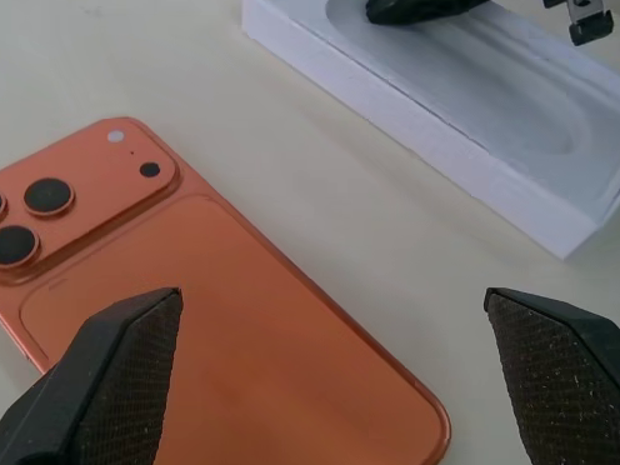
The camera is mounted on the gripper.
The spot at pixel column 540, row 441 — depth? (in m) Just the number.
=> 0.081
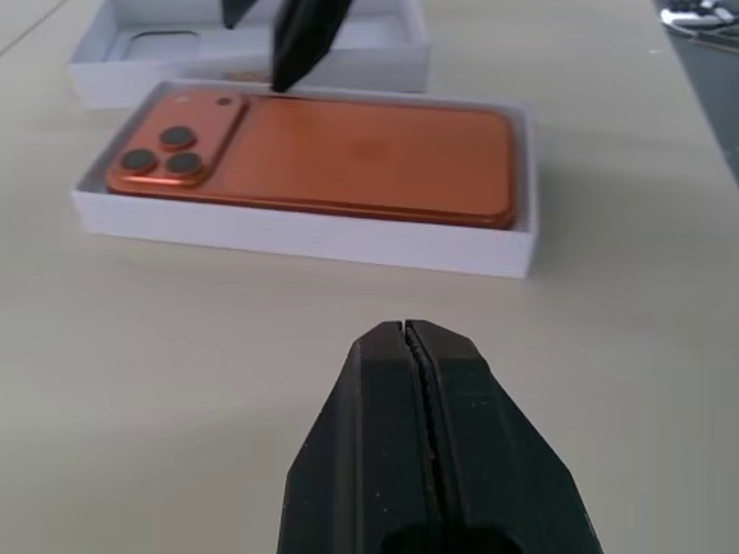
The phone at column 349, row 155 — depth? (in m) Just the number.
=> 0.236
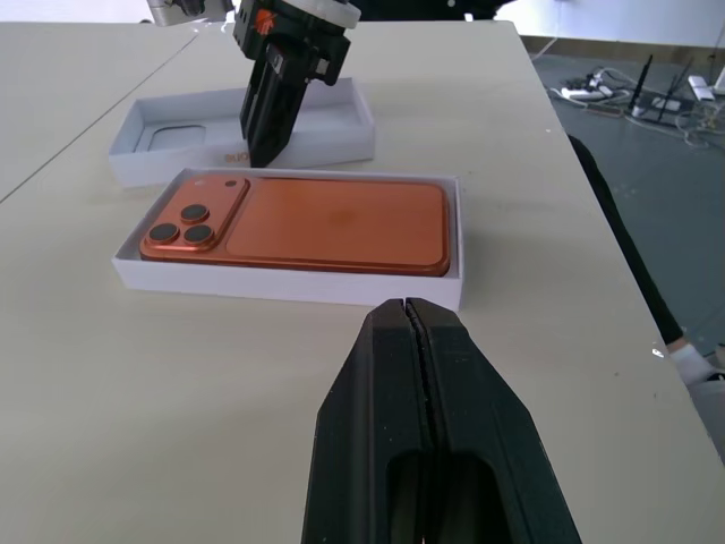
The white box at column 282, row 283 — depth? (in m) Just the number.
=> 0.220
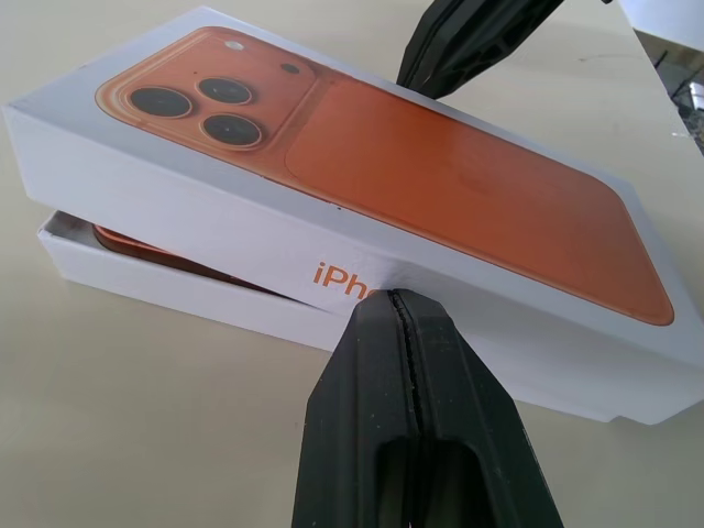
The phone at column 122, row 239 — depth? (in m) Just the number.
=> 0.117
